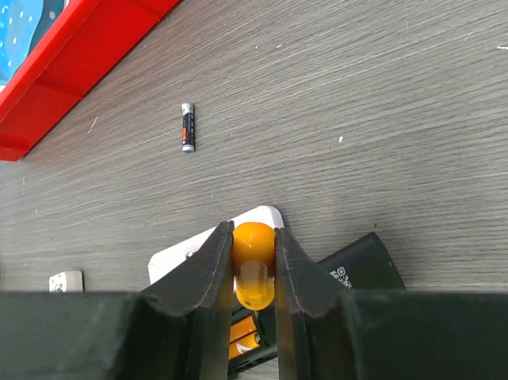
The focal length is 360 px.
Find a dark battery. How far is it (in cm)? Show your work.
Location: (188, 128)
Edges: (188, 103), (188, 151)
Size in the image = 151 − 103 = 48 px
Actual size ≈ 4.2 cm
Depth = focal length × actual size ÷ size in the image = 360 × 4.2 ÷ 48 = 31.5 cm
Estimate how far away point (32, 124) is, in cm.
44.3
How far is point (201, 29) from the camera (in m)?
0.319
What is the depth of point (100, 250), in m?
0.373
